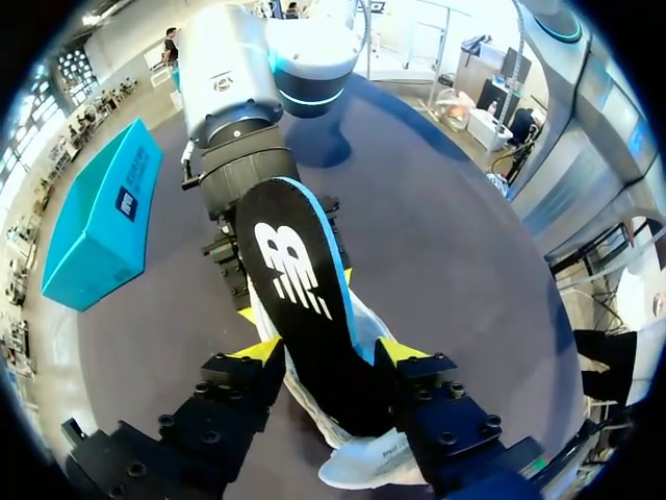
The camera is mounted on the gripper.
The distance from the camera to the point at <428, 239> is 0.281 m.
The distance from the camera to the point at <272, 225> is 0.106 m.
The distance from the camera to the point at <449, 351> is 0.219 m.
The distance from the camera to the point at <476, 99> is 1.598 m.
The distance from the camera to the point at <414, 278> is 0.259 m.
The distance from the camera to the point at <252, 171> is 0.145 m.
